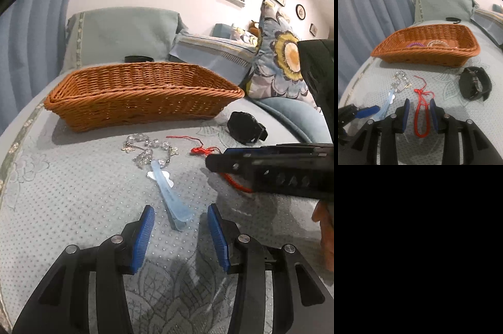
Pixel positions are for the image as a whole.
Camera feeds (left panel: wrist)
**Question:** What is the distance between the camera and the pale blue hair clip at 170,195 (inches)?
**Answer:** Around 5.6 inches.

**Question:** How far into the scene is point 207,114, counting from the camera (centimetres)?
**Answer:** Its depth is about 24.4 centimetres.

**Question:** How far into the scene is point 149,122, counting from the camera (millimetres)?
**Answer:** It's about 227 millimetres away.

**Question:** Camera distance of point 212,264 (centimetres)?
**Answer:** Approximately 10.1 centimetres.

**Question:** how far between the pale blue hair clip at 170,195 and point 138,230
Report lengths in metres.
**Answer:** Looks like 0.058 metres.

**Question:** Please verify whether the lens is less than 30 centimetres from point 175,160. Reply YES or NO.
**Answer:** YES

